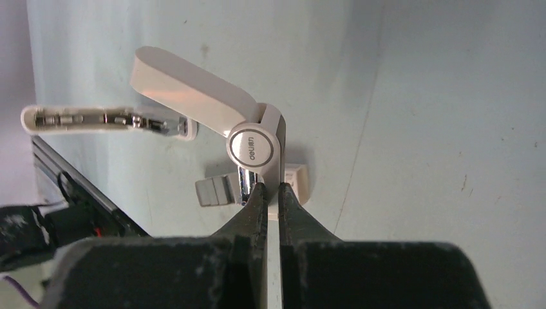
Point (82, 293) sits 3.1 cm from the camera.
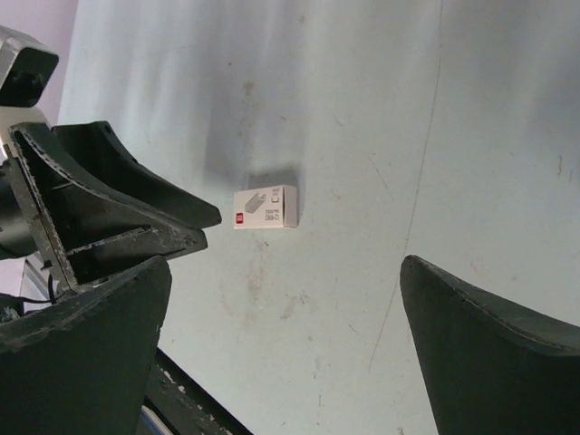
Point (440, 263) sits 21.5 cm from the camera.
